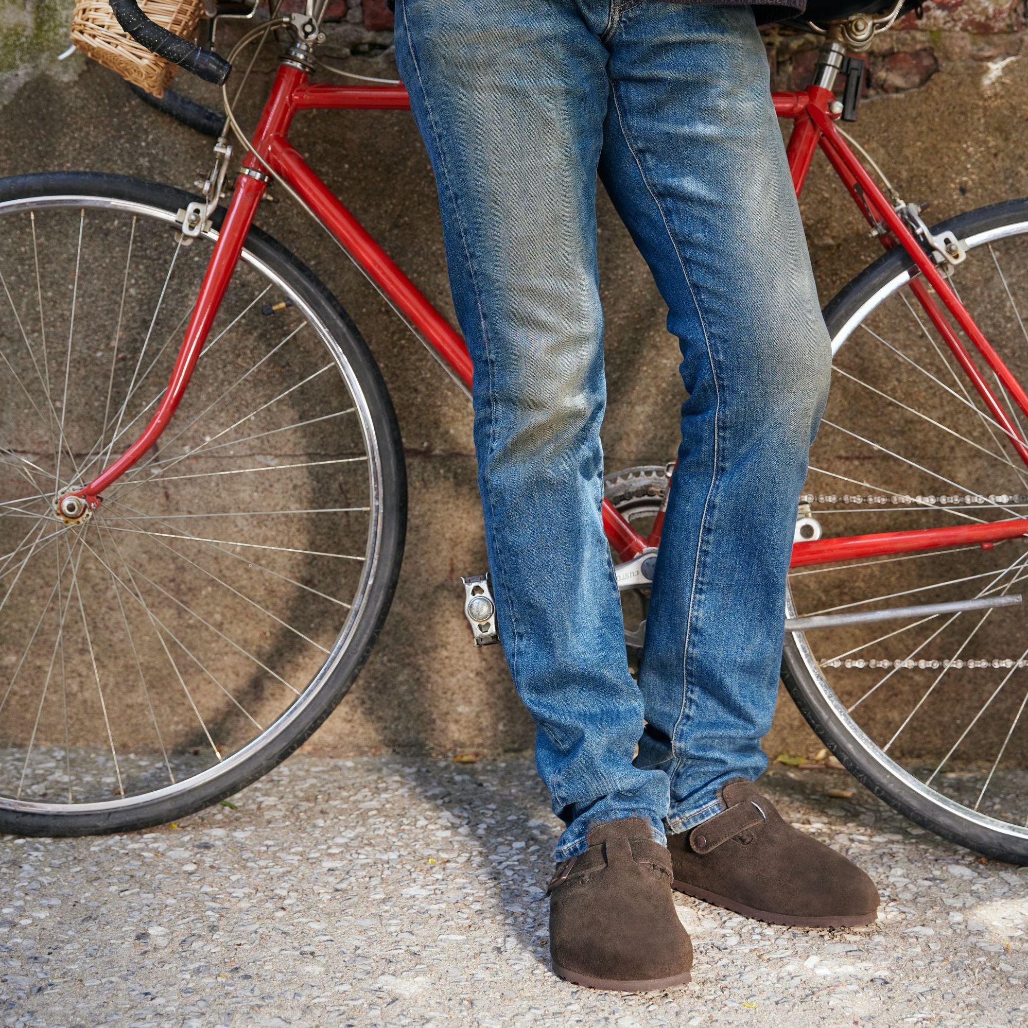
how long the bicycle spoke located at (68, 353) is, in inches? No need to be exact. 12 inches
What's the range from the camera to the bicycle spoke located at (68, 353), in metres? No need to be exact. 1.67 metres
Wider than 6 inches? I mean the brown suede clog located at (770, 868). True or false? false
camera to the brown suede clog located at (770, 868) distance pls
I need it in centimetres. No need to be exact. 137 centimetres
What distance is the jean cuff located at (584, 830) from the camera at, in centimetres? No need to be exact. 135 centimetres
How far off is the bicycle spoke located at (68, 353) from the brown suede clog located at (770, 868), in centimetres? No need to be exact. 92 centimetres
